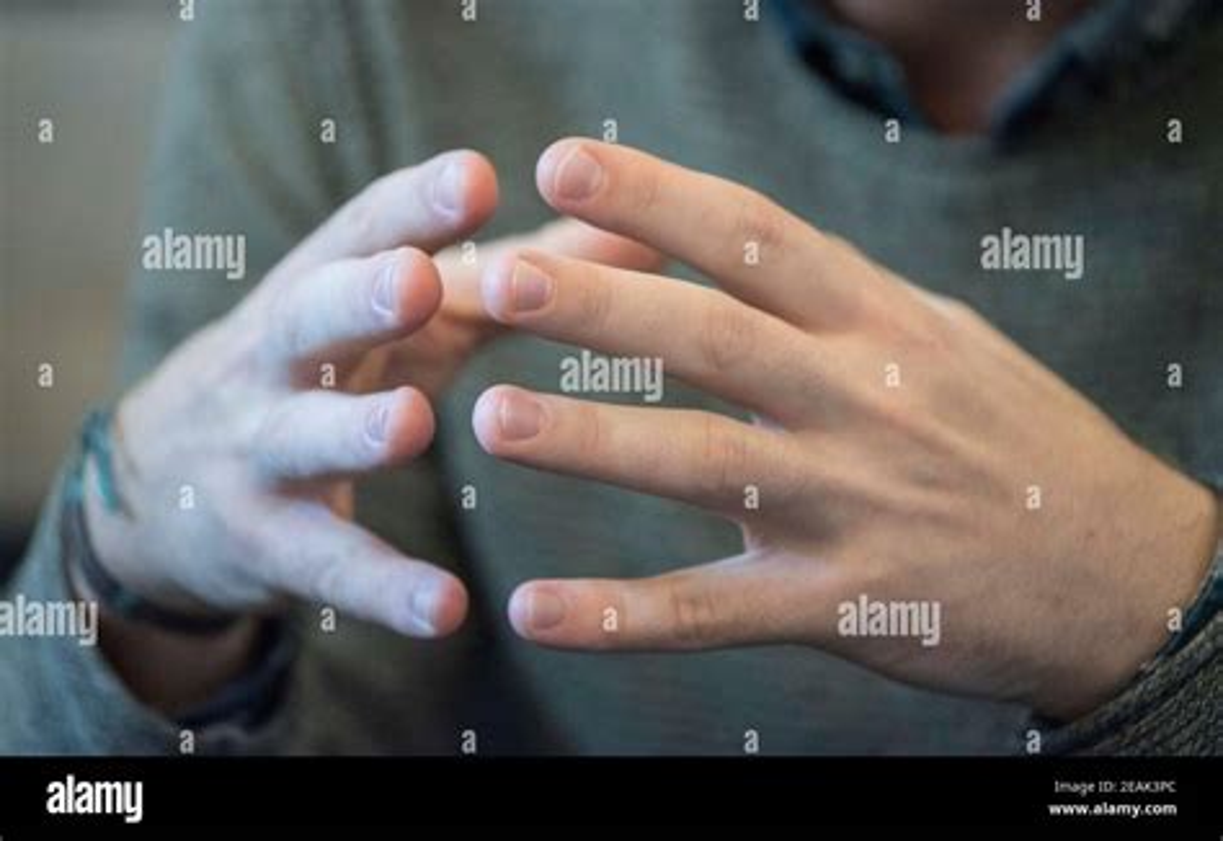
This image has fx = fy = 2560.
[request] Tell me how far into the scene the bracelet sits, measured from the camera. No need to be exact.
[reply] 72 cm.
